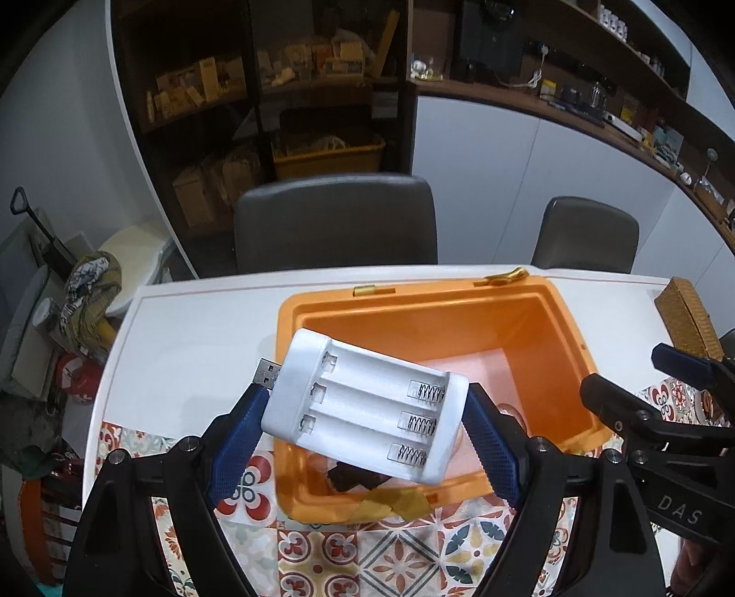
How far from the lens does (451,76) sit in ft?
2.207

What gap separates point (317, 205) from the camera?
47.5cm

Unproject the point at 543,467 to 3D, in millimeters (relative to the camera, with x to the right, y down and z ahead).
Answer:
(52, 45, 61)

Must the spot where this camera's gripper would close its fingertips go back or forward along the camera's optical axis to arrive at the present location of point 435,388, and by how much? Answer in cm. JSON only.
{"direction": "back", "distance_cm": 2.0}

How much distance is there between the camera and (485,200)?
0.822 meters

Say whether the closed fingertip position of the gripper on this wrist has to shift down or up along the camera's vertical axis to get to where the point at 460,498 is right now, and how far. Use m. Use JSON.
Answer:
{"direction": "down", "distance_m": 0.092}

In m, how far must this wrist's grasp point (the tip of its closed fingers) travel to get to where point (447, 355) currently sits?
0.255

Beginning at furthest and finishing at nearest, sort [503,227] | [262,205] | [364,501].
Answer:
[503,227]
[262,205]
[364,501]

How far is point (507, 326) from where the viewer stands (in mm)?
320

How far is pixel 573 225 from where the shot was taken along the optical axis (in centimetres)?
44.8

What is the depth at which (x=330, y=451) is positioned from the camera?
3.98 inches

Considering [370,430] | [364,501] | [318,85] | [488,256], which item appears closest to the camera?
[370,430]

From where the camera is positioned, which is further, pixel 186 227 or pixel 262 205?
pixel 186 227

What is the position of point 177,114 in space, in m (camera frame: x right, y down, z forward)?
(-0.569, -0.604, 0.558)

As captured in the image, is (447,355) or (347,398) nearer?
(347,398)

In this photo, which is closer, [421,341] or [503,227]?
[421,341]

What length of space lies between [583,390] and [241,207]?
0.528m

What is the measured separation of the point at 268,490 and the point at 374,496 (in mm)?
196

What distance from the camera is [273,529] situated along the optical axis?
244 millimetres

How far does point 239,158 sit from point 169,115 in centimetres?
31.5

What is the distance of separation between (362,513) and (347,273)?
1.246ft

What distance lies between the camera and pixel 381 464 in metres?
0.098

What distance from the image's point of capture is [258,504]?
0.262 metres

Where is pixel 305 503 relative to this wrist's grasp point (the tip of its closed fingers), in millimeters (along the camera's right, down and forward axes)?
(-39, 93, 25)

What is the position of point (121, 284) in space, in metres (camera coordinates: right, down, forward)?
(-0.976, -0.113, 0.824)

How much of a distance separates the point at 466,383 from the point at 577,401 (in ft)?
0.689

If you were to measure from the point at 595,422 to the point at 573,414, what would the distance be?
3.4 centimetres
